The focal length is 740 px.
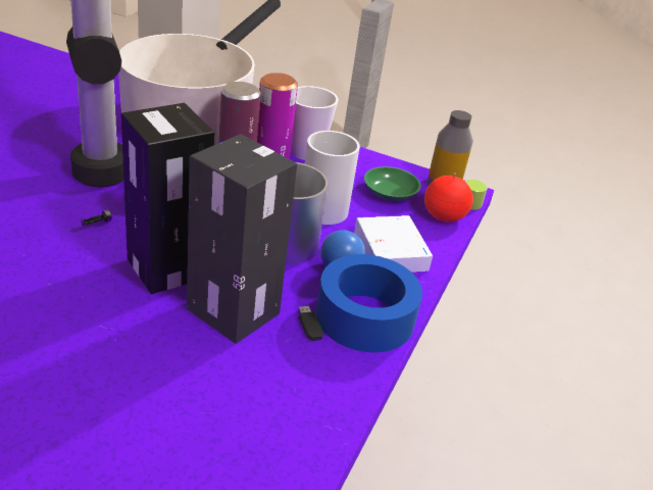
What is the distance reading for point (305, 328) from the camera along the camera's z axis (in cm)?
81.4

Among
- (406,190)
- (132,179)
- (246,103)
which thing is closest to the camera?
(132,179)

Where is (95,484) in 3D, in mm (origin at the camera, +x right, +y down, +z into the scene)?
(-199, 206, 633)

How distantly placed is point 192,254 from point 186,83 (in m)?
0.530

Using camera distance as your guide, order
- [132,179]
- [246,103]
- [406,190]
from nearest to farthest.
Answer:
[132,179], [246,103], [406,190]

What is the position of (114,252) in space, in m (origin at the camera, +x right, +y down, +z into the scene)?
(-0.256, 0.009, 0.890)

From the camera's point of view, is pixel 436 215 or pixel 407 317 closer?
pixel 407 317

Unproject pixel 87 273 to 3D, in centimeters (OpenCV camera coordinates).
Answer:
(-27.8, 3.3, 85.3)

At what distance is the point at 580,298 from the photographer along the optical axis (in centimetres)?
222.1

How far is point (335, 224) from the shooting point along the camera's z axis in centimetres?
99.8

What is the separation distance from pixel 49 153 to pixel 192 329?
419 mm

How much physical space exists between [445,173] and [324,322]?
365 mm

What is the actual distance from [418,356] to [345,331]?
1.172 metres

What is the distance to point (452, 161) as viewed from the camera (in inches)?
41.90

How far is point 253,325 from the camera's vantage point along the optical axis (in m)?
0.802

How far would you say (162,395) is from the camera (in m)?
0.721

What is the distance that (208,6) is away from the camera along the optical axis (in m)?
2.347

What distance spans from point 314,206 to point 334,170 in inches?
3.47

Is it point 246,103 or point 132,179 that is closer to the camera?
point 132,179

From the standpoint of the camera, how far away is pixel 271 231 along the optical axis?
2.437 feet

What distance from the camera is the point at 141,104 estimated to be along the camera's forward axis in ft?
3.430

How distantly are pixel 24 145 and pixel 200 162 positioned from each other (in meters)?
0.483
